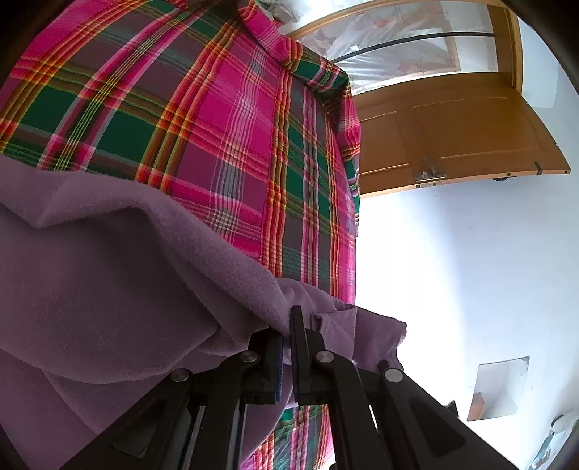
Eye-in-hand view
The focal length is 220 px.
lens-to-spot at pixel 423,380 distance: 1.2 m
